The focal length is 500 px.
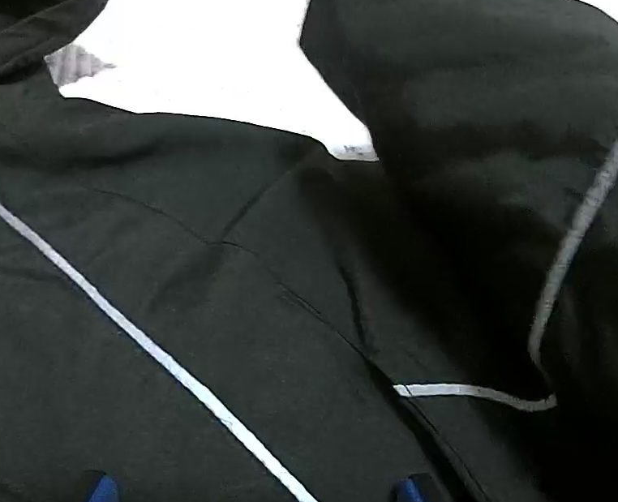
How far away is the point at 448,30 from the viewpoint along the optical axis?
0.145 m

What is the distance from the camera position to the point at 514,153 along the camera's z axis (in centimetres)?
12.9

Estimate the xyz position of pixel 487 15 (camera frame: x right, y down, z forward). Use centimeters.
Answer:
(5.7, -7.8, 14.2)

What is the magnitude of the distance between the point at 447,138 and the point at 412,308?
0.172 feet

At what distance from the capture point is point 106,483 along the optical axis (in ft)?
0.300

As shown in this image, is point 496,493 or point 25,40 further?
point 25,40

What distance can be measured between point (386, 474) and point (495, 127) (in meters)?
0.098

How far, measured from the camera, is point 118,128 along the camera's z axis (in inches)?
7.01

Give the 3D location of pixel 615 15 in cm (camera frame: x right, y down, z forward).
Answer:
(42.0, -34.5, 54.2)

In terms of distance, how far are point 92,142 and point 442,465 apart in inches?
6.28

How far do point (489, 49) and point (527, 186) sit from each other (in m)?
0.046

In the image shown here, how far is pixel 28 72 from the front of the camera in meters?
0.221

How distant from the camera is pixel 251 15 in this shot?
16.54 inches

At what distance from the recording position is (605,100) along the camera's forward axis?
114 millimetres

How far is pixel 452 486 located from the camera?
0.383ft
